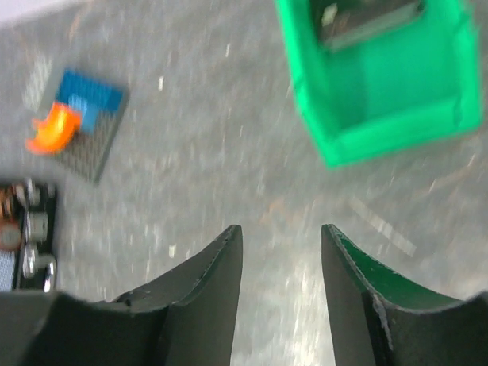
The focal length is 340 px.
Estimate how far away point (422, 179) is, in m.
0.29
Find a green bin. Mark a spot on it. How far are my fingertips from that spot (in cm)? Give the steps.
Where the fingertips would meet: at (282, 231), depth ≈ 14.9 cm
Green bin: at (388, 91), depth ≈ 30.3 cm
Ahead = object depth - fingertip depth = 30.3 - 14.9 = 15.4 cm
Right of the fingertips ≈ 9.3 cm
Down from the fingertips ≈ -10.6 cm
Straight-line distance = sqrt(ahead^2 + right^2 + down^2) = sqrt(15.4^2 + 9.3^2 + (-10.6)^2) = 20.9 cm
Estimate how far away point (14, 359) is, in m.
0.03
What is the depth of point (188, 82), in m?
0.40
